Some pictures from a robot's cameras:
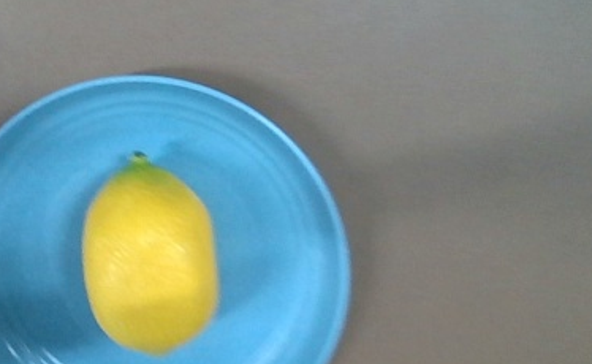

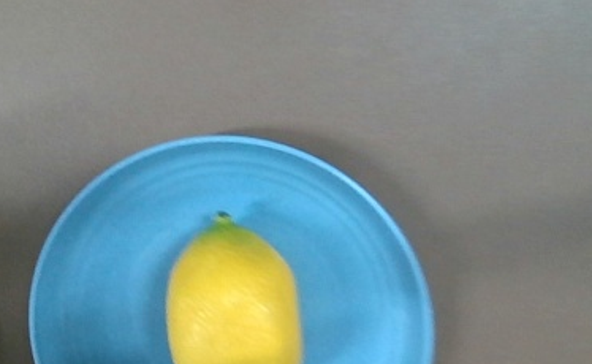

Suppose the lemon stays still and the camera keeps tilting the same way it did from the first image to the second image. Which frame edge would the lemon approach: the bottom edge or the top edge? The bottom edge.
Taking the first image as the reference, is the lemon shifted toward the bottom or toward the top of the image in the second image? Toward the bottom.
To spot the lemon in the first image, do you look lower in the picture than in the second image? No.
